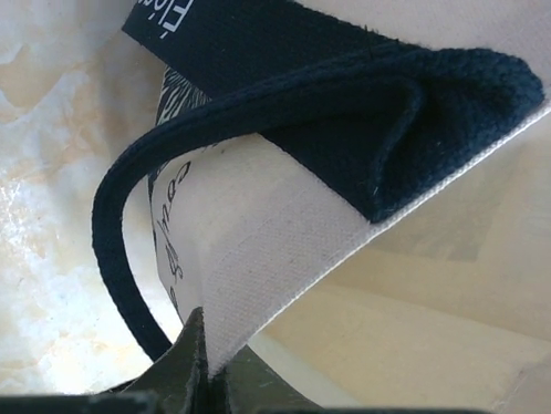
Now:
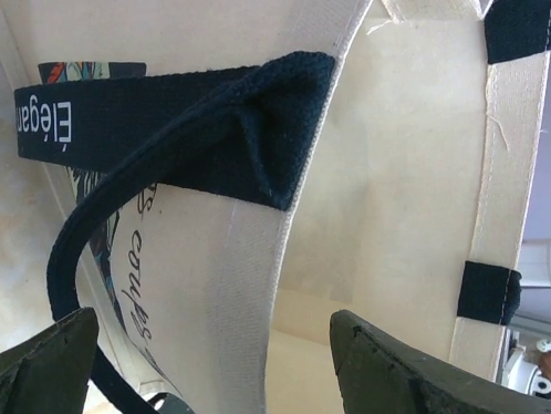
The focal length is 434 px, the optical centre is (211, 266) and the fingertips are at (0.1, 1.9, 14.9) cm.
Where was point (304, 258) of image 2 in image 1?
[426, 220]
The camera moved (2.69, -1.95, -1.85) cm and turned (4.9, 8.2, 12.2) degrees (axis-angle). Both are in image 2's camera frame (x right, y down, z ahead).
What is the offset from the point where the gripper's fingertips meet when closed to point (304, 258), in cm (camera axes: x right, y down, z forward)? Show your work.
In image 1: (426, 220)
Lens distortion: small
Corrected for the turn = (426, 220) rotated by (-4.9, -8.2, -12.2) degrees = (343, 223)
Disparity in x = 343 - 304 = 39 px
Pixels from centre = 343 - 211 = 132 px
Depth = (focal length * move right - pixels from centre * move ahead) / disparity = (434 * 2.69 - 132 * (-1.85)) / 39 = (1167.46 - (-244.2)) / 39 = 1411.66 / 39 = 36.2 cm
Right of the camera = (x - centre x) * depth / focal length = (304 - 211) * 36.2 / 434 = 7.8 cm
Down from the camera = (y - centre y) * depth / focal length = (258 - 266) * 36.2 / 434 = -0.7 cm
Offset = (right, down, depth) - fingertips = (7.8, -0.7, 36.2) - (0.1, 1.9, 14.9) = (7.7, -2.6, 21.3) cm
Between the fingers? no
